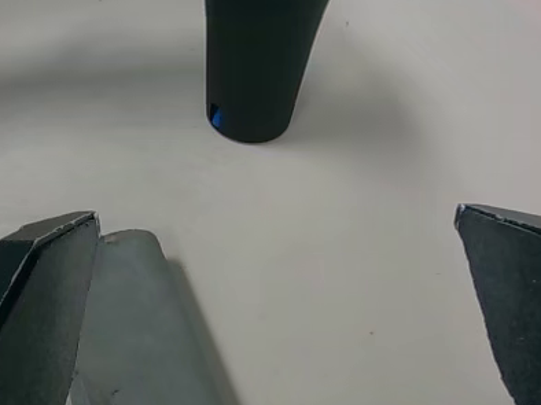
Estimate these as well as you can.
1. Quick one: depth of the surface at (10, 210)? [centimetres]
Approx. 28.6 centimetres.
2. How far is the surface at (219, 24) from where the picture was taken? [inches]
Approx. 11.4 inches.
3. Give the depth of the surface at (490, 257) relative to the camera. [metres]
Approx. 0.097 metres.
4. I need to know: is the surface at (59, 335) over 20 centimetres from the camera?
Nope.
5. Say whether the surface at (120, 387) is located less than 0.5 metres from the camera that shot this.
Yep.
